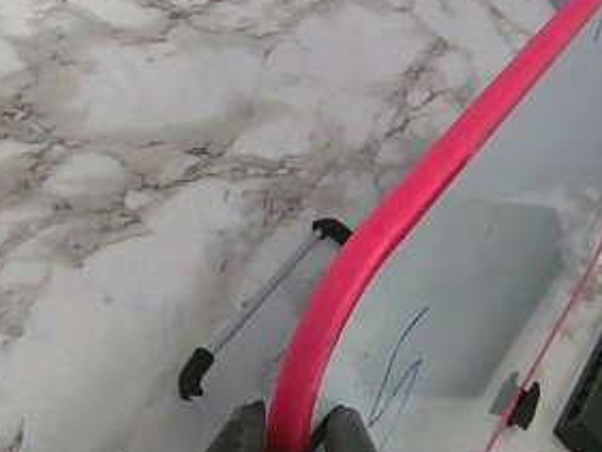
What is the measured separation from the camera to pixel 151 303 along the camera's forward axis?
41.0cm

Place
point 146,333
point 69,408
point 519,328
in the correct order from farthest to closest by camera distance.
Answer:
point 146,333, point 69,408, point 519,328

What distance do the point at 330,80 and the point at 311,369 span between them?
0.445m

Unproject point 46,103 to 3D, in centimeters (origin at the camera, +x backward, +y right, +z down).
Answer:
(-43.3, -12.7, -6.0)

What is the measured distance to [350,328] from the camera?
0.132 meters

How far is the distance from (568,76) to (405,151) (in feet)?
1.173

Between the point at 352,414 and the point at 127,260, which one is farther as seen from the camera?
the point at 127,260

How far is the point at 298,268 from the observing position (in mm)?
466

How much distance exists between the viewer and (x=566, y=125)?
0.229 m

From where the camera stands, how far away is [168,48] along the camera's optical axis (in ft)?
1.616

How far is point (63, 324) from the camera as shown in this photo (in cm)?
38.1

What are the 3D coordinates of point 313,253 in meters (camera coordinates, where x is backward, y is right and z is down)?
(-0.476, 0.008, 0.016)

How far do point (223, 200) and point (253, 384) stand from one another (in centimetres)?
10.5

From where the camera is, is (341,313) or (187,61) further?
(187,61)

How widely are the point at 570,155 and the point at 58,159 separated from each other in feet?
0.848

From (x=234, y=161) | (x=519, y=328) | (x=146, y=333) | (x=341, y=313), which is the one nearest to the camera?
(x=341, y=313)

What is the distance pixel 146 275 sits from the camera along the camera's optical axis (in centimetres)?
41.5

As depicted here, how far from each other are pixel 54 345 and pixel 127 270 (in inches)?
2.16

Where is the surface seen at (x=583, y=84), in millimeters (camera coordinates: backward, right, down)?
(-226, 76, -37)

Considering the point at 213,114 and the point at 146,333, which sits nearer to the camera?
the point at 146,333

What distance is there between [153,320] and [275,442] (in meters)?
0.287

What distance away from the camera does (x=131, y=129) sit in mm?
452

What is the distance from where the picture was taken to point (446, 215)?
0.158 meters
